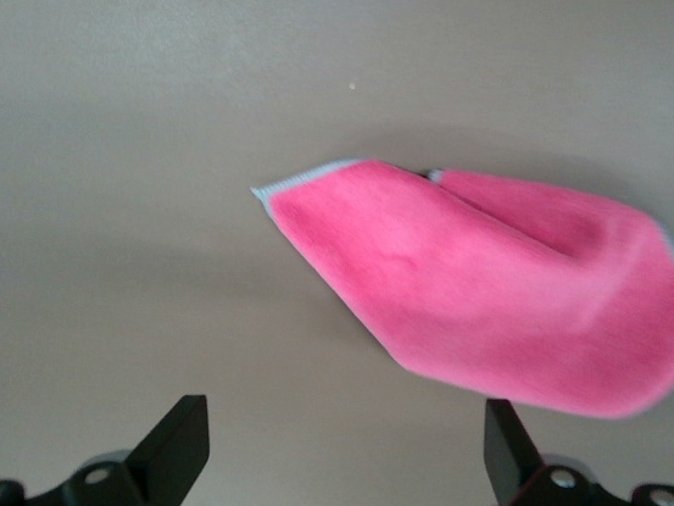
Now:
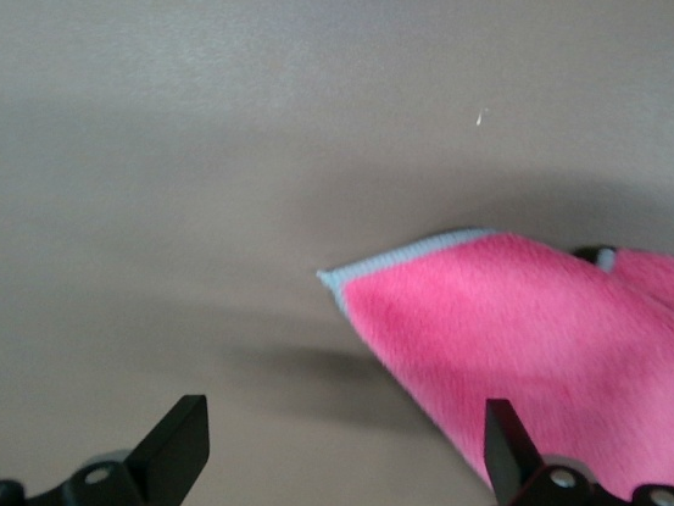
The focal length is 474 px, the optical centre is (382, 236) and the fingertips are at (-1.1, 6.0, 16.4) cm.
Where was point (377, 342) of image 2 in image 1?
[293, 235]
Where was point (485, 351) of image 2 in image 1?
[361, 239]
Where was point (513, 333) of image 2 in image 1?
[378, 226]
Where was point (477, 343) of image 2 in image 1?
[356, 233]
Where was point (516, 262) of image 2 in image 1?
[376, 178]
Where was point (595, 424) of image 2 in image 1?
[428, 282]
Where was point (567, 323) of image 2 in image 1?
[408, 217]
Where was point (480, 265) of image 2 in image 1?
[355, 181]
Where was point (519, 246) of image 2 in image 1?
[378, 168]
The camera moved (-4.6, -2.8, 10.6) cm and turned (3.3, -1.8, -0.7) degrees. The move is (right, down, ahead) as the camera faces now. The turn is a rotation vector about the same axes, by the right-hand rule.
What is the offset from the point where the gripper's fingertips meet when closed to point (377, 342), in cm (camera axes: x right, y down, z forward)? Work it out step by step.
In image 1: (293, 235)
Lens distortion: small
Without the rotation = (293, 235) rotated by (-3.3, 1.8, 0.7) degrees = (308, 261)
Disparity in y = 261 - 342 = -81 px
Pixels from centre = 261 - 236 = 25 px
Depth = (focal length * move down - pixels from centre * move ahead) / disparity = (474 * (-2.8) - 25 * 10.6) / (-81) = (-1327.2 - 265) / (-81) = -1592.2 / (-81) = 19.7 cm
Right of the camera = (x - centre x) * depth / focal length = (377 - 382) * 19.7 / 474 = -0.2 cm
Down from the camera = (y - centre y) * depth / focal length = (342 - 236) * 19.7 / 474 = 4.4 cm
Offset = (right, down, depth) - fingertips = (-0.2, 4.4, 19.7) - (-1.1, 6.0, 16.4) = (0.9, -1.6, 3.3) cm
Is that point where the fingertips would close? no
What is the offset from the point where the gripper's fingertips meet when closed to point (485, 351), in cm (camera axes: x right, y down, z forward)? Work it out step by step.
In image 1: (361, 239)
Lens distortion: small
Without the rotation = (361, 239) rotated by (-3.3, 1.8, 0.7) degrees = (376, 266)
Disparity in x = 376 - 485 = -109 px
Pixels from centre = 376 - 382 = -6 px
Depth = (focal length * move right - pixels from centre * move ahead) / disparity = (474 * (-4.6) - (-6) * 10.6) / (-109) = (-2180.4 - (-63.6)) / (-109) = -2116.8 / (-109) = 19.4 cm
Right of the camera = (x - centre x) * depth / focal length = (485 - 382) * 19.4 / 474 = 4.2 cm
Down from the camera = (y - centre y) * depth / focal length = (351 - 236) * 19.4 / 474 = 4.7 cm
Offset = (right, down, depth) - fingertips = (4.2, 4.7, 19.4) - (-1.1, 6.0, 16.4) = (5.3, -1.3, 3.0) cm
Is that point where the fingertips would close? no
